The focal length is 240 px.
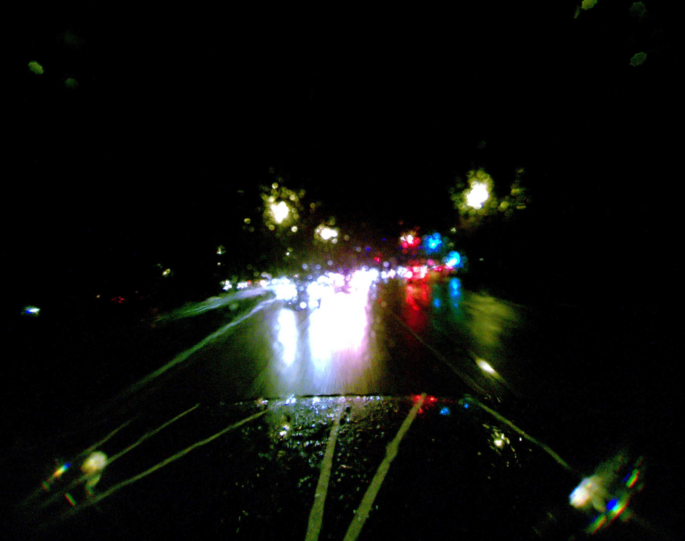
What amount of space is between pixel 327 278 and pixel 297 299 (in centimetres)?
1527

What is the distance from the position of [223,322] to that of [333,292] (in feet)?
36.3

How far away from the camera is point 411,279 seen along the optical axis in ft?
80.8

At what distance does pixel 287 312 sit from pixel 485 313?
24.7ft

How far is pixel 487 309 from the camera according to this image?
9034mm

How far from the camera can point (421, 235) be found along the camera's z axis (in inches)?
1555

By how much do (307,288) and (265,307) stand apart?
2552 mm

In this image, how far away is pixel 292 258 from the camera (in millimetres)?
78354

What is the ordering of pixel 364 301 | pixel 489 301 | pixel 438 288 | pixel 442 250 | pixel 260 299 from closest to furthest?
pixel 489 301 → pixel 364 301 → pixel 260 299 → pixel 438 288 → pixel 442 250

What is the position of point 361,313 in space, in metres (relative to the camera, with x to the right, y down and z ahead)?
(0.67, 1.52, 9.13)

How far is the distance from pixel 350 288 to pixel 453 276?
68.6ft

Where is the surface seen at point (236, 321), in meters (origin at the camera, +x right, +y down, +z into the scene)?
(-3.61, 1.63, 8.12)

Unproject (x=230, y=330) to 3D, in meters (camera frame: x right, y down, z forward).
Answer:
(-3.38, 1.70, 7.20)

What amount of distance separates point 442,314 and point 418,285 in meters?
13.3

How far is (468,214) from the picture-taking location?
3337cm

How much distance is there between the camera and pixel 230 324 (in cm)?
769

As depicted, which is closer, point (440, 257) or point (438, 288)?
point (438, 288)

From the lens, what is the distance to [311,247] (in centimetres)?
7744

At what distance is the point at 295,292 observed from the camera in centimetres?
1111

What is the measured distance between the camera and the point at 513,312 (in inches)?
317

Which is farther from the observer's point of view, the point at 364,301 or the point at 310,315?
the point at 364,301

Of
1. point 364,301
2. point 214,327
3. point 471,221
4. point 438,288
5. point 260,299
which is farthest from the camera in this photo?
point 471,221

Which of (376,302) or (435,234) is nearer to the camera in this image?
(376,302)
